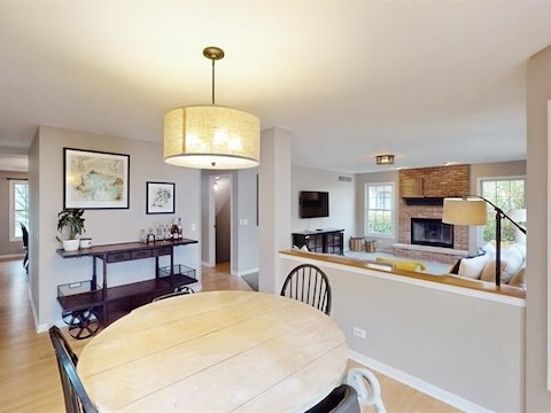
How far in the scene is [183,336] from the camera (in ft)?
4.79

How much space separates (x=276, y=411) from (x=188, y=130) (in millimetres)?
1271

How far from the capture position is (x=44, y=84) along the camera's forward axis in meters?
2.04

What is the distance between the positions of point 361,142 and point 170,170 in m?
2.81

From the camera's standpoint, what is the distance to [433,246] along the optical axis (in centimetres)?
745

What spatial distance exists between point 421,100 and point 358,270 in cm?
158

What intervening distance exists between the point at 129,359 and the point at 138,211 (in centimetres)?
297

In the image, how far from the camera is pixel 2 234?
6.86 metres

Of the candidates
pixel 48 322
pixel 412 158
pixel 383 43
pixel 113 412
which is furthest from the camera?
pixel 412 158

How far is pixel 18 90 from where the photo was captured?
2123mm

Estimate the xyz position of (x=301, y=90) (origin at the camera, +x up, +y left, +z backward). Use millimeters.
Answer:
(904, -192, -2301)

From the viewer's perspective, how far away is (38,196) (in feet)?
10.4

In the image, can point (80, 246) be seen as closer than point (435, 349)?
No

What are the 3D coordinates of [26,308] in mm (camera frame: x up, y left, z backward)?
(-1375, 3369, -3767)

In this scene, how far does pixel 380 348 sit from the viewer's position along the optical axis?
2600 millimetres

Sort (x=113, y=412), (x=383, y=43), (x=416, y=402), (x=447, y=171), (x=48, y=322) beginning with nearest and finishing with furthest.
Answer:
(x=113, y=412) → (x=383, y=43) → (x=416, y=402) → (x=48, y=322) → (x=447, y=171)

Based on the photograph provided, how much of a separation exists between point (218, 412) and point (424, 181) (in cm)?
773

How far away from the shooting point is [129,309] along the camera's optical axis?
11.7 ft

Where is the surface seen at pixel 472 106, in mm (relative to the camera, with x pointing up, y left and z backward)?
(913, -1776, -2797)

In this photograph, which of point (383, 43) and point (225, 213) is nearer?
point (383, 43)

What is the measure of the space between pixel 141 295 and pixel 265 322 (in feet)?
7.93

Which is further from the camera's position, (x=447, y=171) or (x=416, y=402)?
(x=447, y=171)

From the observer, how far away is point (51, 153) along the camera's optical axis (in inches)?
122
